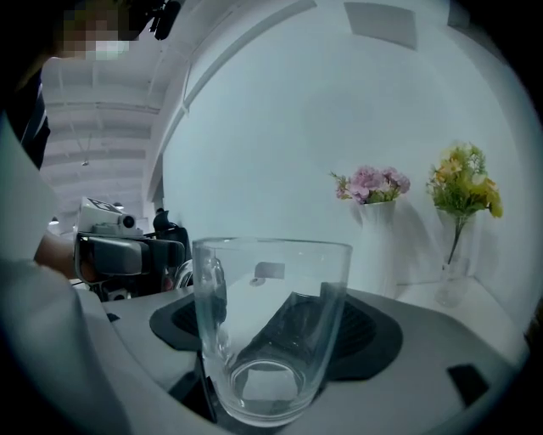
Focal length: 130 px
distance from camera to the point at (291, 115)? (Unit: cm) A rough figure will do. Format: JSON
Answer: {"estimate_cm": 36}
Please tell me the depth of the point at (356, 167) as seen from the camera. (Unit: cm) A rough figure will do. Format: JSON
Answer: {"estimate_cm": 29}
How far into the scene is the point at (182, 138), counting from the camera? (Unit: cm) A rough figure will do. Format: JSON
Answer: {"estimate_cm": 90}
Which is the more faraway one, the point at (211, 145) or the point at (177, 117)? Format: JSON
Answer: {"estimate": "point at (177, 117)"}
Which one is more distant from the lens: the point at (174, 124) or the point at (326, 205)? Format: JSON
Answer: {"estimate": "point at (174, 124)"}
Tell me how far it is between the point at (291, 115) and the point at (177, 117). (Unit: cm) A rough figure will do. Format: JSON
Answer: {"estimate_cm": 135}
